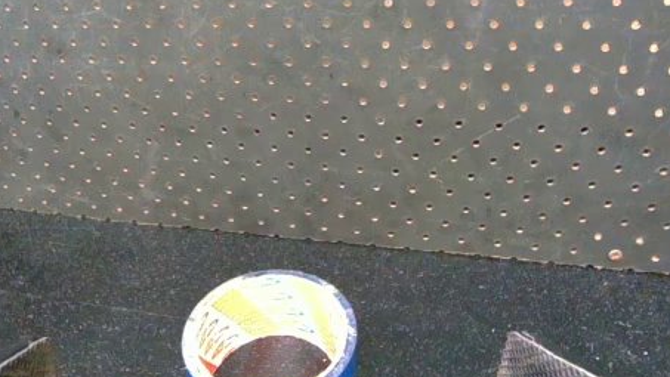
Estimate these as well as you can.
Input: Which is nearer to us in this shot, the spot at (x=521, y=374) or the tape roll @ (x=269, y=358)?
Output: the spot at (x=521, y=374)
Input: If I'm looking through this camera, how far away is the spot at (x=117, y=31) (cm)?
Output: 33.9 cm
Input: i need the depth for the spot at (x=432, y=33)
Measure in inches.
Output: 12.4 in
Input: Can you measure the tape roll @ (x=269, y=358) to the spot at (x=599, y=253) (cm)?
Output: 24.4 cm
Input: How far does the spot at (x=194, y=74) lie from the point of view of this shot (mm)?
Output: 346 mm
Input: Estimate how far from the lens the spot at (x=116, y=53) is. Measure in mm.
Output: 346 mm
